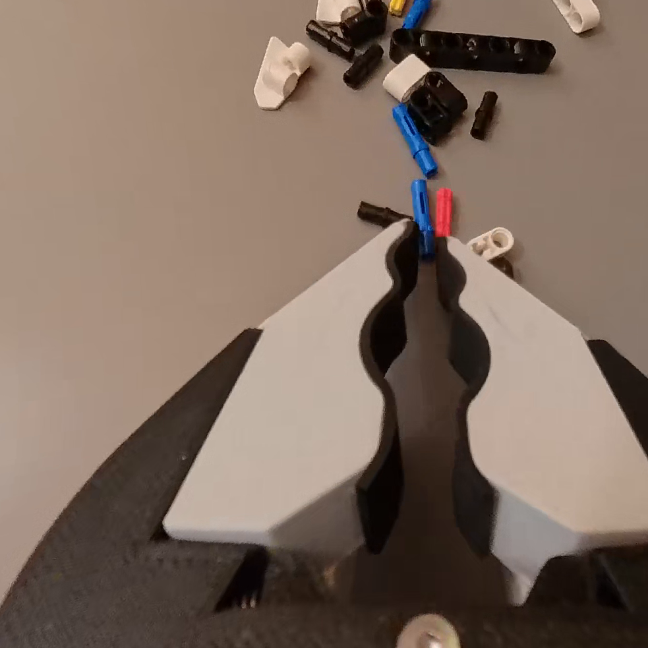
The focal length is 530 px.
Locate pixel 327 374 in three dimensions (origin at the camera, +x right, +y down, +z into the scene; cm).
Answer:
(0.2, 0.8, 9.0)

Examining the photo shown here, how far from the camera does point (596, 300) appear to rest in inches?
5.79

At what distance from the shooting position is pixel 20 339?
0.148 meters

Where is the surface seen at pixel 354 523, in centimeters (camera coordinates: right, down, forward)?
(0.5, 2.5, 7.2)

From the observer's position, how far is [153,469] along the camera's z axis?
0.080m

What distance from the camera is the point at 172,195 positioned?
15.7 centimetres

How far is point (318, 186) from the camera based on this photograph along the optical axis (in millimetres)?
157

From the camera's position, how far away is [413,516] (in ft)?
0.445

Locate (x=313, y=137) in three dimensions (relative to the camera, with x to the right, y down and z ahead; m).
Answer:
(-0.001, -0.057, 0.161)

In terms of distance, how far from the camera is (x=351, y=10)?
16.4 cm

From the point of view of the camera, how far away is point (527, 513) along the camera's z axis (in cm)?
6.5

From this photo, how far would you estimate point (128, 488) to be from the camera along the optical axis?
3.06 inches
